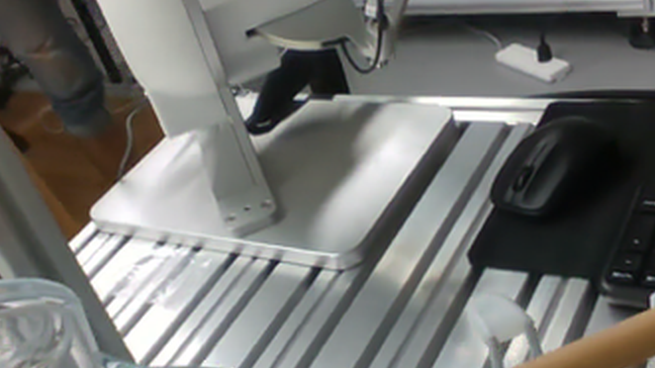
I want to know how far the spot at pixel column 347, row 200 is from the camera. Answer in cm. 69.8 cm
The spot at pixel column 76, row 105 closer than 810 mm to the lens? No
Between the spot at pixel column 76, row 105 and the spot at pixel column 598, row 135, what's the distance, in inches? 43.4 in
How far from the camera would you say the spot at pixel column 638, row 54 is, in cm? 233.3 cm
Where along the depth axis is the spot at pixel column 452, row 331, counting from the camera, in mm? 577 mm
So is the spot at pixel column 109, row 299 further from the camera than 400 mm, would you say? Yes
